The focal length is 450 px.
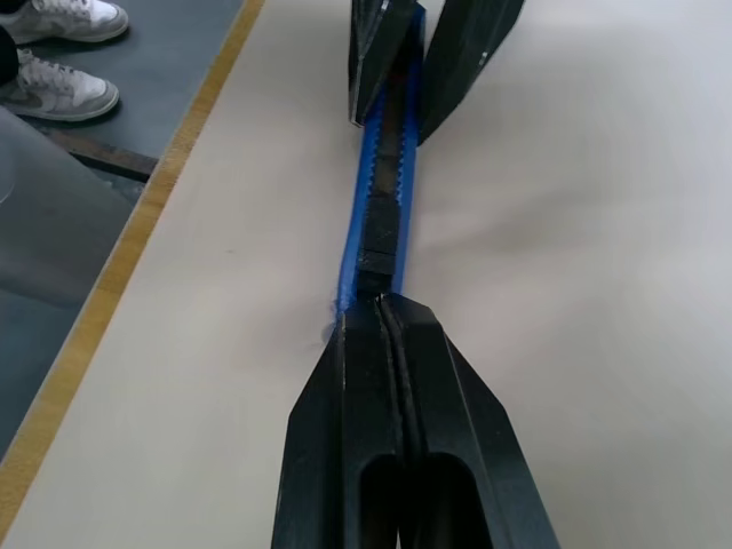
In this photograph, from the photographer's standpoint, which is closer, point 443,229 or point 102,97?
point 443,229

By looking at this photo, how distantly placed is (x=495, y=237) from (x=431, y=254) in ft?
0.065

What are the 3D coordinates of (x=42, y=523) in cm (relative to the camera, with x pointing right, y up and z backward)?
(-6.7, -5.4, -9.6)

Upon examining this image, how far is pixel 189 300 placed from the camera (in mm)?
118

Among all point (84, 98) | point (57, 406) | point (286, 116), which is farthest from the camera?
point (84, 98)

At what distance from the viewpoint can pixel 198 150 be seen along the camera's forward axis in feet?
0.432

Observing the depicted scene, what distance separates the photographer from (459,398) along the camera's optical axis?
0.063 metres

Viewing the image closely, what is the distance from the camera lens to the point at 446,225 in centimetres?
12.8

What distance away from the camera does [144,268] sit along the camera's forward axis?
116 millimetres

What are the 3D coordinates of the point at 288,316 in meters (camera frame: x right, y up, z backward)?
(-0.018, -0.011, -0.117)

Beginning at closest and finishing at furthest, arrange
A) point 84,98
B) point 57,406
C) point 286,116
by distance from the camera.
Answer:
point 57,406 < point 286,116 < point 84,98

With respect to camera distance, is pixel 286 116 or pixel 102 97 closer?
pixel 286 116

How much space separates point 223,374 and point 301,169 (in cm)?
6.2

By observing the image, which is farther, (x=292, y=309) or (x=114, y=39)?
(x=114, y=39)

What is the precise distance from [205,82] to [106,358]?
0.282 ft

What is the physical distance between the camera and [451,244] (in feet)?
0.413

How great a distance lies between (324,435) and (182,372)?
64 mm

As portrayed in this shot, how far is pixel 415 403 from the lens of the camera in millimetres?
61

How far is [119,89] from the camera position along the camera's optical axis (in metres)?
0.922

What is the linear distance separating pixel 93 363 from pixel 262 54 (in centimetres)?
10.7

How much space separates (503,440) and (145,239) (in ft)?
0.329

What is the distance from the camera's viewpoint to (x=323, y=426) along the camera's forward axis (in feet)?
0.204

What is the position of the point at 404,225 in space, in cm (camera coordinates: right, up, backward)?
(1.2, 1.2, -11.3)
